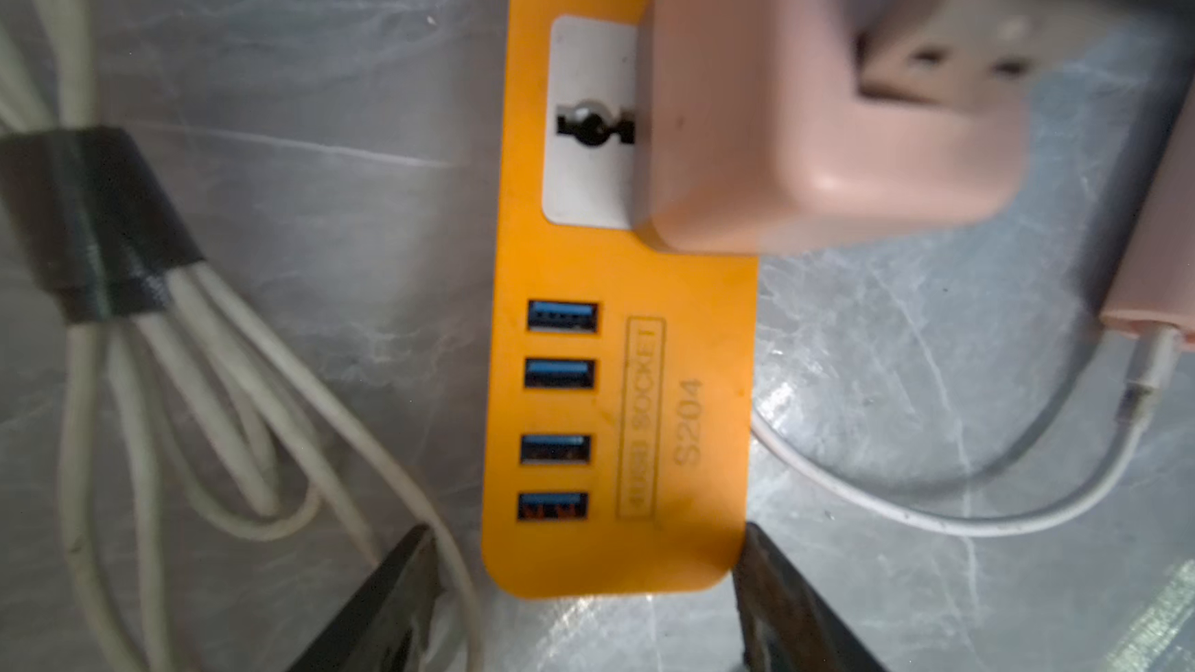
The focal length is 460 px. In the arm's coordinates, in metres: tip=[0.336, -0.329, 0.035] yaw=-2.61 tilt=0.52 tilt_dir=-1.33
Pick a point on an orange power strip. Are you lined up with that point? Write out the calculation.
Orange power strip: at (621, 426)
Spot straight below the gripper: (587, 548)
Gap right in the image ≈ 0.004 m
Gap up in the image ≈ 0.027 m
Image right, in the arm's axes = (cos(yaw), sin(yaw)) = (cos(-2.61), sin(-2.61)) = (-0.862, -0.507)
Image up, in the arm's axes = (-sin(yaw), cos(yaw)) = (0.507, -0.862)
Move = gap right × image right + gap up × image up = 0.004 × (-0.862, -0.507) + 0.027 × (0.507, -0.862) = (0.010, -0.025) m
Goal = tip + move = (0.336, -0.329) + (0.010, -0.025) = (0.346, -0.354) m
Length of the move = √(0.010² + (-0.025)²) = 0.027 m
Lined up (within 0.02 m)? 0.027 ≥ 0.02, so no
